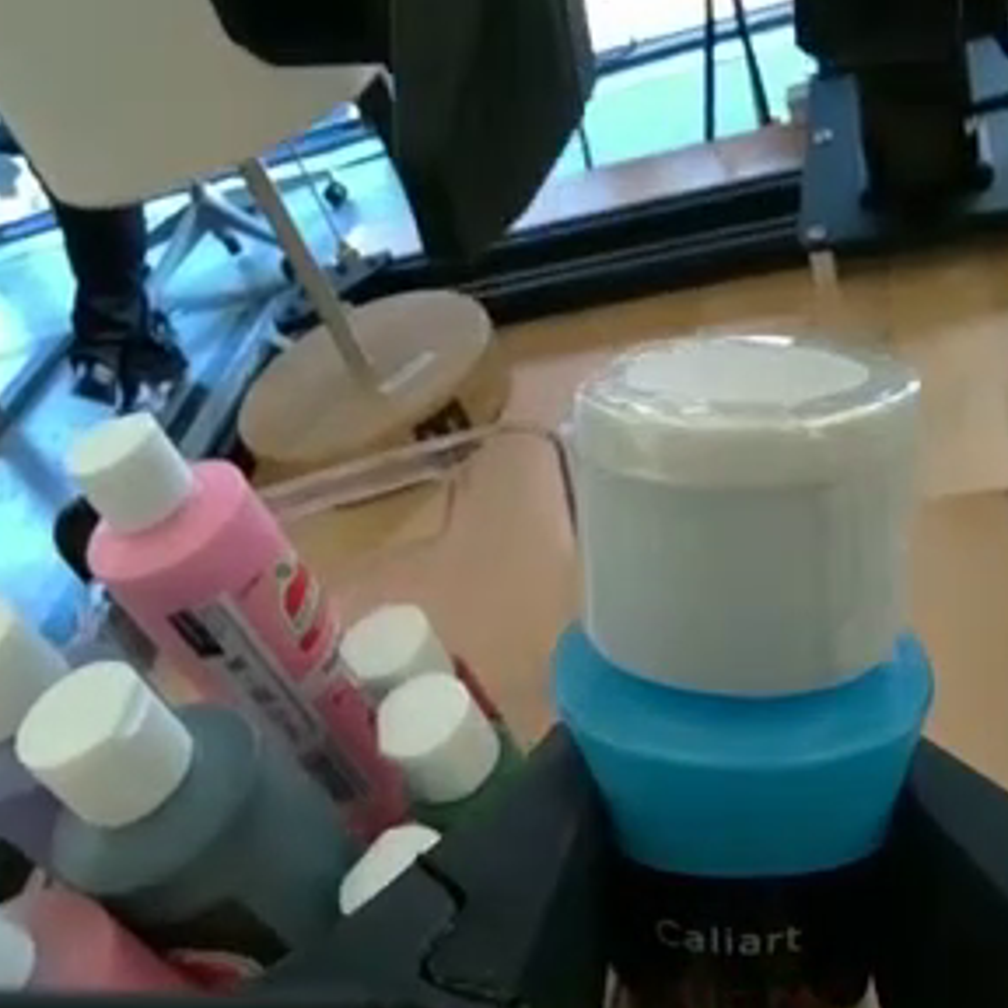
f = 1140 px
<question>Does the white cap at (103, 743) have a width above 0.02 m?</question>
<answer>Yes.</answer>
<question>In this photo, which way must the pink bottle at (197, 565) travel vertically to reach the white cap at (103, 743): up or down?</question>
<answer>down</answer>
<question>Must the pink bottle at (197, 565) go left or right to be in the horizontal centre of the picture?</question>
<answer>right</answer>
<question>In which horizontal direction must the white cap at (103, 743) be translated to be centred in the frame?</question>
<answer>right</answer>
